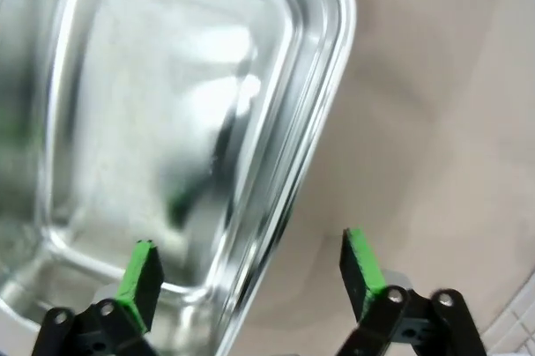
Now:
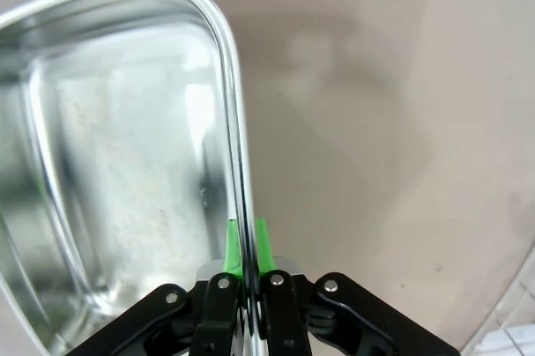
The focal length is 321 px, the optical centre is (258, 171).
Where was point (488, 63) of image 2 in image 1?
[518, 84]
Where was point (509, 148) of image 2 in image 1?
[525, 174]
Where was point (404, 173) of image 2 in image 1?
[420, 184]
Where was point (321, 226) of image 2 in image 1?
[327, 228]
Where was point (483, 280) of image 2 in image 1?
[478, 304]
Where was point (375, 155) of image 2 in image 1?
[394, 161]
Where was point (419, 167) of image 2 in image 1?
[436, 180]
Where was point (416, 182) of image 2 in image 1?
[431, 196]
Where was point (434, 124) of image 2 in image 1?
[457, 138]
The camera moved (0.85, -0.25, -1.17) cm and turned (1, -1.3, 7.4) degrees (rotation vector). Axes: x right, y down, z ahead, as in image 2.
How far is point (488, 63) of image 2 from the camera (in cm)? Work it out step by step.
In image 1: (518, 84)
Lens distortion: too large to triangulate
Depth: about 13.2 cm
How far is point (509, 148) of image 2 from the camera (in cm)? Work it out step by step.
In image 1: (525, 174)
Lens distortion: too large to triangulate
Depth: about 14.8 cm
